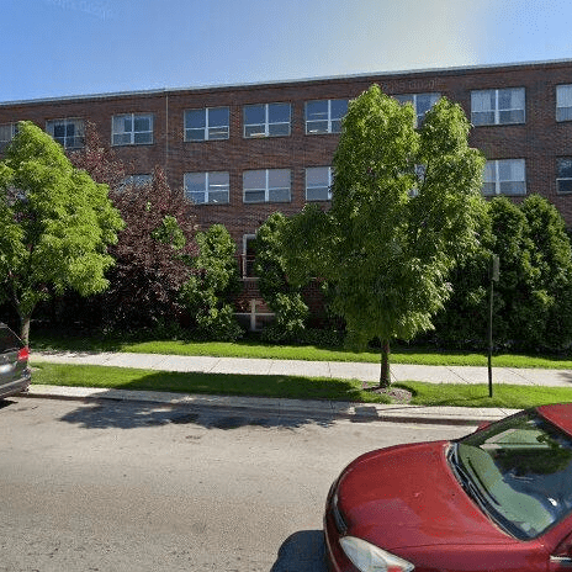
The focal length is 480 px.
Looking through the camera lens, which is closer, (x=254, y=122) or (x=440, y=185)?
(x=440, y=185)

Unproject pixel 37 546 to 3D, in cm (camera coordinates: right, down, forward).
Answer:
(-198, 208, 373)

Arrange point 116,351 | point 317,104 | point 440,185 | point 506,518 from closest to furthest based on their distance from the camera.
1. point 506,518
2. point 440,185
3. point 116,351
4. point 317,104

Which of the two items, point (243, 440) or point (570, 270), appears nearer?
point (243, 440)

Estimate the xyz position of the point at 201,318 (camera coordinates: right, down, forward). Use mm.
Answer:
(-2761, 1046, 15431)

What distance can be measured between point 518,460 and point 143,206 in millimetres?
13729

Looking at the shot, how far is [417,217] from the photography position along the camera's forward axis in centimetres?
899

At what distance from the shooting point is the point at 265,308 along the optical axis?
1731 cm

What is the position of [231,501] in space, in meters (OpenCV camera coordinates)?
(-0.55, 2.12, 4.76)

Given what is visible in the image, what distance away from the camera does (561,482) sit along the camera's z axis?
9.99ft

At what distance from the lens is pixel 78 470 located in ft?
17.7

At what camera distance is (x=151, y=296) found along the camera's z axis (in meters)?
14.7

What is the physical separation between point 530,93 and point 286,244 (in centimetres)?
1790

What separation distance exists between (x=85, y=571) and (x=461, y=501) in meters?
2.68

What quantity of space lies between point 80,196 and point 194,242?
516cm

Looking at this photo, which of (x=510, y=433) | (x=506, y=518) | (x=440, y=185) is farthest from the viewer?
(x=440, y=185)

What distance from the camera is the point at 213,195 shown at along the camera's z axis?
76.4 ft

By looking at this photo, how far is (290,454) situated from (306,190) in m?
17.9

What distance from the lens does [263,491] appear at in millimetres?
5053

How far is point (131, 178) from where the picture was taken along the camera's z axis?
932 inches

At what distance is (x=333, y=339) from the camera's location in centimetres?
1534

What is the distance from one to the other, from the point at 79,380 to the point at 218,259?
7.47m

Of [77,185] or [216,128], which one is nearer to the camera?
[77,185]
